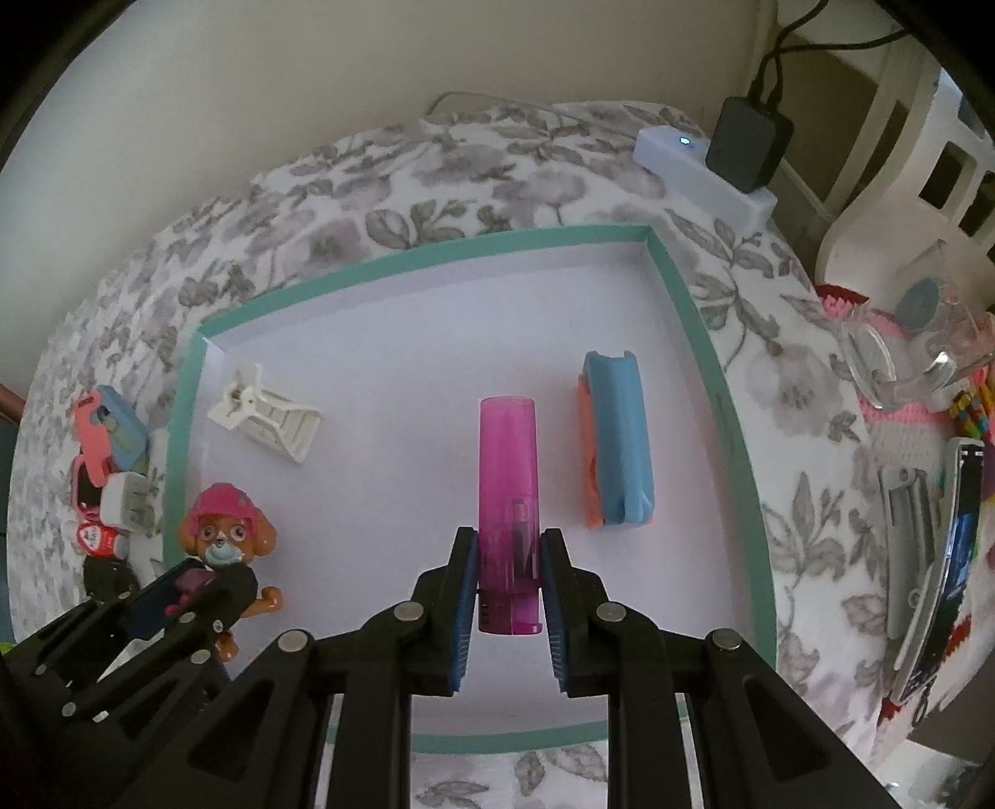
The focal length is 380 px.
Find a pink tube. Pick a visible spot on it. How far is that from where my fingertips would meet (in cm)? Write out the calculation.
Where the fingertips would meet: at (507, 544), depth ~ 12.9 cm
Pink tube: at (507, 486), depth ~ 12.1 cm
Forward = object depth - fingertip depth = 12.1 - 12.9 = -0.8 cm
Right of the fingertips ~ 0.0 cm
Down from the fingertips ~ -2.1 cm
Straight-line distance = sqrt(forward**2 + right**2 + down**2) = sqrt((-0.8)**2 + 0.0**2 + (-2.1)**2) = 2.2 cm
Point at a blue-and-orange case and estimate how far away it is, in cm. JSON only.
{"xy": [616, 436], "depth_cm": 12.9}
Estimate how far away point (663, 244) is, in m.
0.17
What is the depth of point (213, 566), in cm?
12.2
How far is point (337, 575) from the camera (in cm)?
16.2
